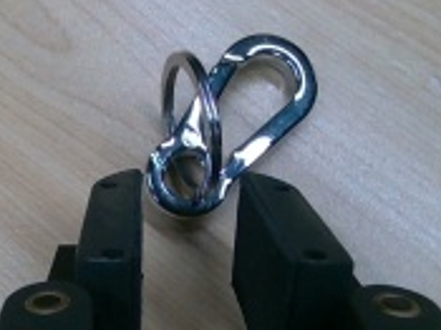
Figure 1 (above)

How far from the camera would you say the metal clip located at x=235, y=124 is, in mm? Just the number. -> 129
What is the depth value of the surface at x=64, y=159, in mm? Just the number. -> 123
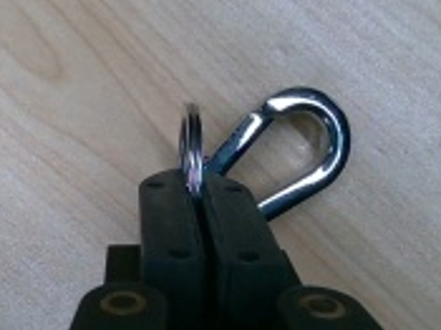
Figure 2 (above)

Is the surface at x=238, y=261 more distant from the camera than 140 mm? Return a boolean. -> False
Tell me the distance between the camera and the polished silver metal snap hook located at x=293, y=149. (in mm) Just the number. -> 126
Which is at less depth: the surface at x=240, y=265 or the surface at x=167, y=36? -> surface at x=240, y=265
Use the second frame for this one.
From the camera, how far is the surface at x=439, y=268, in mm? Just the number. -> 126
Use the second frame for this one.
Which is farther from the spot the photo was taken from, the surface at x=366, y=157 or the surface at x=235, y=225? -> surface at x=366, y=157
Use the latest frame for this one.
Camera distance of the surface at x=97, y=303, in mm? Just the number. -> 71
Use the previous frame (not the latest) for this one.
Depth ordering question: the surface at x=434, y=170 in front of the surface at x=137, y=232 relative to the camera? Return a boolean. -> False
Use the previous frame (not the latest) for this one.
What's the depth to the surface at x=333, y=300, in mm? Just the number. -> 77
